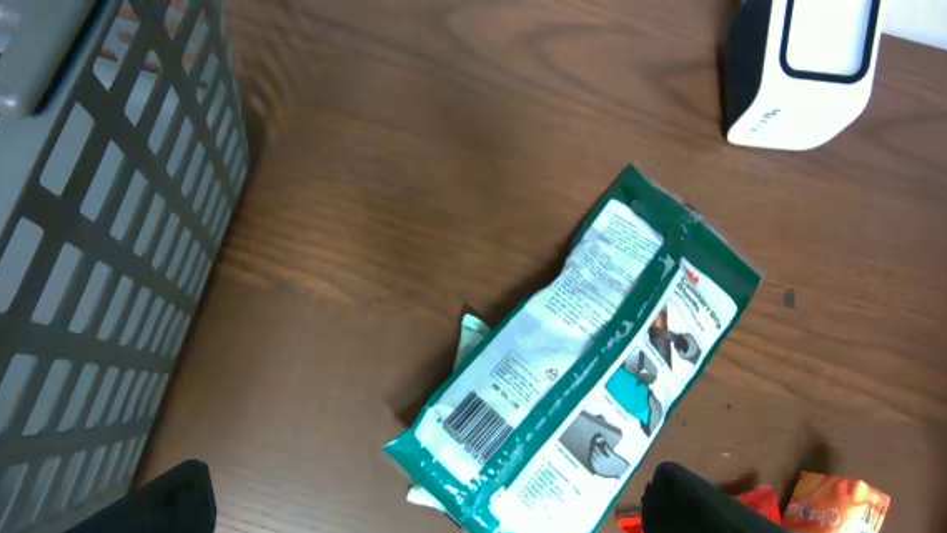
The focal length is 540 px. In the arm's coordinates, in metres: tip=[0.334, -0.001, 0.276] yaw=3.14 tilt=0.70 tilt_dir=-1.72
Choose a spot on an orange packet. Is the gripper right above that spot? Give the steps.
Orange packet: pixel (837, 508)
Spot straight below the gripper: (370, 443)
Error right in the picture ≈ 0.304 m
Error up in the picture ≈ -0.040 m
Picture right, in the arm's axes = (cos(yaw), sin(yaw)) = (cos(3.14), sin(3.14)) = (-1.000, 0.002)
Picture up, in the arm's axes = (-sin(yaw), cos(yaw)) = (-0.002, -1.000)
Move = error right × picture right + error up × picture up = 0.304 × (-1.000, 0.002) + (-0.040) × (-0.002, -1.000) = (-0.304, 0.041) m
Target = tip + move = (0.334, -0.001) + (-0.304, 0.041) = (0.030, 0.040) m
Length of the move = √((-0.304)² + 0.041²) = 0.307 m
Lined up (within 0.02 m)? 0.307 ≥ 0.02, so no
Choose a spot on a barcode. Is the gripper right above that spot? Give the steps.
Barcode: pixel (475, 423)
Spot straight below the gripper: (370, 443)
Error right in the picture ≈ 0.063 m
Error up in the picture ≈ 0.013 m
Picture right, in the arm's axes = (cos(yaw), sin(yaw)) = (cos(3.14), sin(3.14)) = (-1.000, 0.002)
Picture up, in the arm's axes = (-sin(yaw), cos(yaw)) = (-0.002, -1.000)
Move = error right × picture right + error up × picture up = 0.063 × (-1.000, 0.002) + 0.013 × (-0.002, -1.000) = (-0.063, -0.013) m
Target = tip + move = (0.334, -0.001) + (-0.063, -0.013) = (0.271, -0.014) m
Length of the move = √((-0.063)² + (-0.013)²) = 0.064 m
Lined up (within 0.02 m)? 0.064 ≥ 0.02, so no
